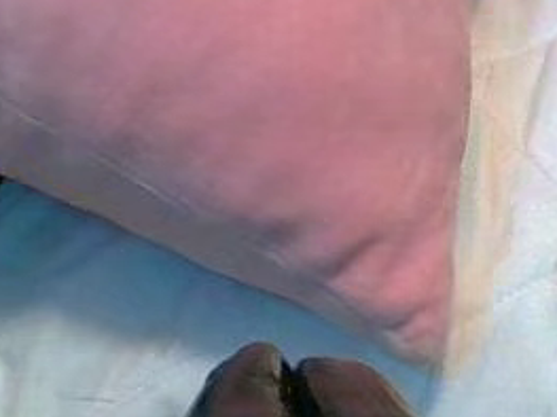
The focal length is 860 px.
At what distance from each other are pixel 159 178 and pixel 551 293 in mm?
115

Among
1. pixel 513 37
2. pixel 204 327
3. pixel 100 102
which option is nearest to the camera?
pixel 100 102

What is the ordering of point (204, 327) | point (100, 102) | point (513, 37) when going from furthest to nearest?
point (513, 37) → point (204, 327) → point (100, 102)

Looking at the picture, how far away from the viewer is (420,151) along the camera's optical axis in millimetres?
238

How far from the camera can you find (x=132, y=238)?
0.290 metres

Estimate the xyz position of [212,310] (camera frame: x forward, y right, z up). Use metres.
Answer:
(0.268, -0.021, -0.032)

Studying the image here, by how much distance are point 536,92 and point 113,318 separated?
0.533 ft

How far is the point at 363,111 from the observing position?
0.225 metres

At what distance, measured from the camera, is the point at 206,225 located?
223 mm

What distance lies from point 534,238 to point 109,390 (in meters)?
0.140

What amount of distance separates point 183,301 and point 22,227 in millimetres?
75

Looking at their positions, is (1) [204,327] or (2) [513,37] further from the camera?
(2) [513,37]

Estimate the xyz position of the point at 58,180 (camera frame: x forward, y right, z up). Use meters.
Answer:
(0.230, -0.060, 0.007)

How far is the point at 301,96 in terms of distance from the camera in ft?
0.704

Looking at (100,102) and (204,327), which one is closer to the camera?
(100,102)

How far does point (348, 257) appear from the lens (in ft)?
0.735

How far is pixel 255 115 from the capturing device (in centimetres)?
21.1

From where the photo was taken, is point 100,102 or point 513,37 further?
point 513,37

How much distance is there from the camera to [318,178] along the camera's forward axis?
218mm

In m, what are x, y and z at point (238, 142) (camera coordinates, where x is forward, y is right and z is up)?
(0.211, -0.010, 0.015)

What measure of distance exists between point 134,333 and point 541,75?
0.165 meters

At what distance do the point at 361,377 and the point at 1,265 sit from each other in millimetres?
237

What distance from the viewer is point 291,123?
21.4 centimetres
